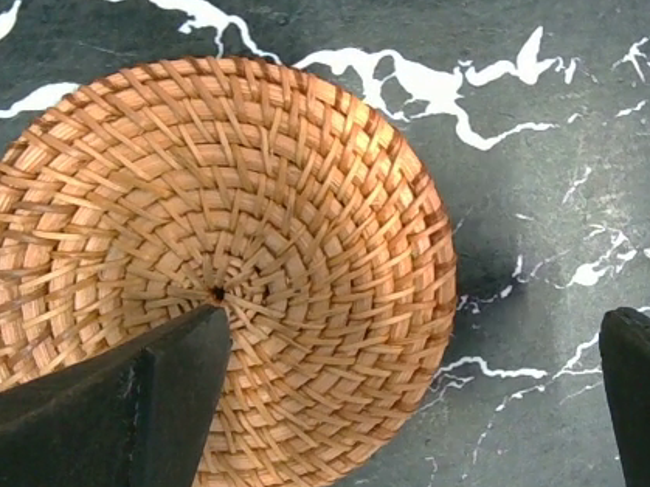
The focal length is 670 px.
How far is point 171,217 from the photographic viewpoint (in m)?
0.155

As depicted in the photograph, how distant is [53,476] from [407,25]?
0.116 metres

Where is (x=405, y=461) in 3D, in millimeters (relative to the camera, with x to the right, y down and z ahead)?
(21, 56, 173)

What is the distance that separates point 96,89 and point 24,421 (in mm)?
83

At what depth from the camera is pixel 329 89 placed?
0.492 ft

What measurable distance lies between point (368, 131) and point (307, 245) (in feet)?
0.095

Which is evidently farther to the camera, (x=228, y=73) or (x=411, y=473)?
(x=411, y=473)

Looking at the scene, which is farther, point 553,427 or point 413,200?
point 553,427

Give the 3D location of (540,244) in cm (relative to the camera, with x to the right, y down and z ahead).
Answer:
(5.5, 0.0, 16.6)

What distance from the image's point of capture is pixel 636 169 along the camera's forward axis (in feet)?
0.537

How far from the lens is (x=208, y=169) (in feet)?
0.502

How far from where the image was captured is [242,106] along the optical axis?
150 millimetres

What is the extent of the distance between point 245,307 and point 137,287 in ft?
0.078

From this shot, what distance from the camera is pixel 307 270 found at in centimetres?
15.6

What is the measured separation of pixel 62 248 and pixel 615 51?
13.7 cm

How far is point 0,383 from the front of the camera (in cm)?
15.9

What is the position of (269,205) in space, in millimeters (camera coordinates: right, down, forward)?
(-12, -8, 153)

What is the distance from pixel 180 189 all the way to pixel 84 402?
0.064 meters

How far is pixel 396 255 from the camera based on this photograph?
0.508 ft

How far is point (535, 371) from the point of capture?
0.561 feet
